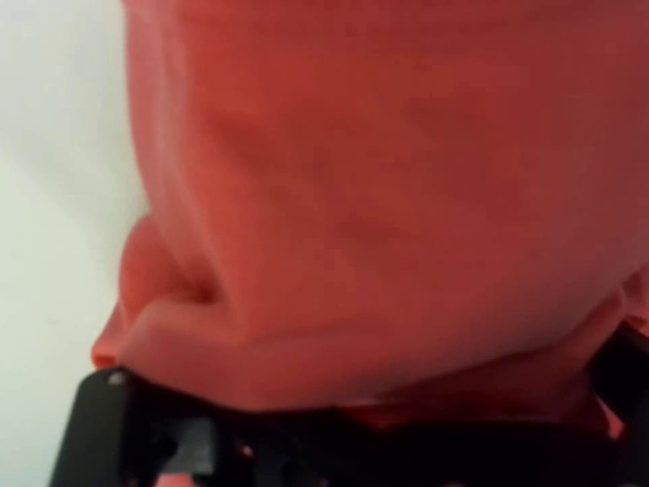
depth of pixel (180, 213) about 11.7 cm
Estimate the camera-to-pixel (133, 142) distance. about 12.0 cm
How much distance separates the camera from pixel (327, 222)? about 10.9 cm
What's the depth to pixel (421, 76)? about 10.3 cm
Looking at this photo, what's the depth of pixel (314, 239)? about 10.9 cm
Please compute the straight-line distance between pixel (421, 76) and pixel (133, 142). about 6.9 cm
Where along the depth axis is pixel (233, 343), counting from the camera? about 10.9 cm
